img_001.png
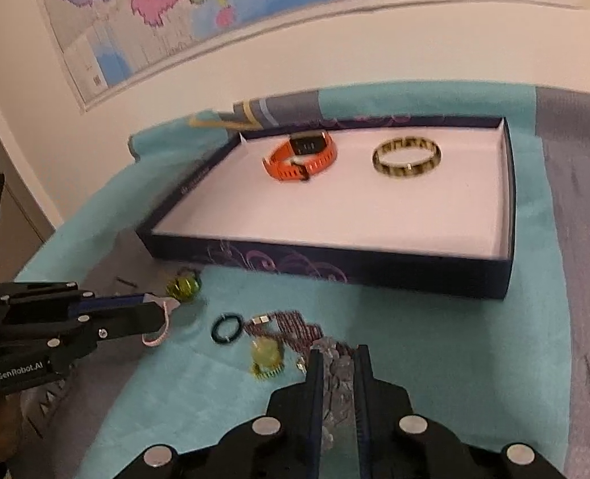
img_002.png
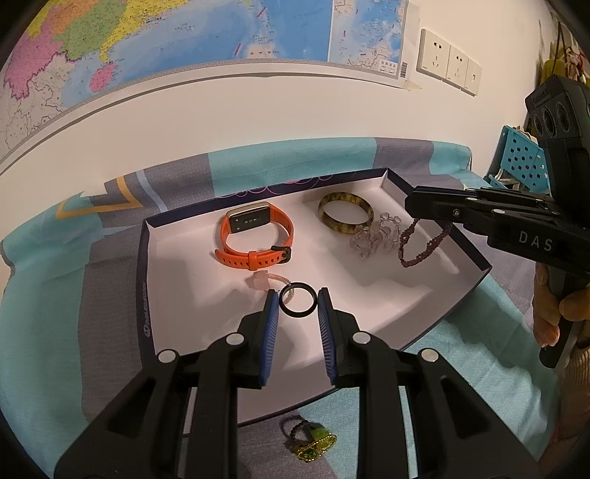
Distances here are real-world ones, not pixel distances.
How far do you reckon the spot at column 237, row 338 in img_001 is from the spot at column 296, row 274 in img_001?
5.7 cm
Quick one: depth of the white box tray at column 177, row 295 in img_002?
16.2 cm
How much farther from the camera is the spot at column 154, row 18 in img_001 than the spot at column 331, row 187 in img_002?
19.0 cm
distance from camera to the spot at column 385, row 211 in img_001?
25.2 cm
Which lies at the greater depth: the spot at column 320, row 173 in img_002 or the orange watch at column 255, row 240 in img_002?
the spot at column 320, row 173 in img_002
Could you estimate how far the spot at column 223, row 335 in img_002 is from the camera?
14.5 cm
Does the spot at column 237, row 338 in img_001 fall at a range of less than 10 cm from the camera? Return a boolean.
false
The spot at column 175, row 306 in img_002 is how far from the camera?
15.6 cm
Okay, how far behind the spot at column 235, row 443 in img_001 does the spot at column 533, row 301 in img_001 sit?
8.6 cm
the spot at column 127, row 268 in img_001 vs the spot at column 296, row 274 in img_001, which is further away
the spot at column 127, row 268 in img_001
